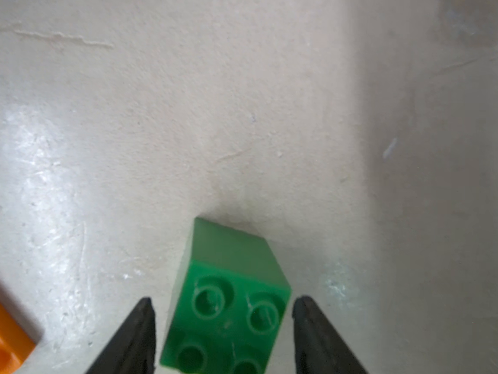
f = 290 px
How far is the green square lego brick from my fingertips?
Roughly 1.6 centimetres
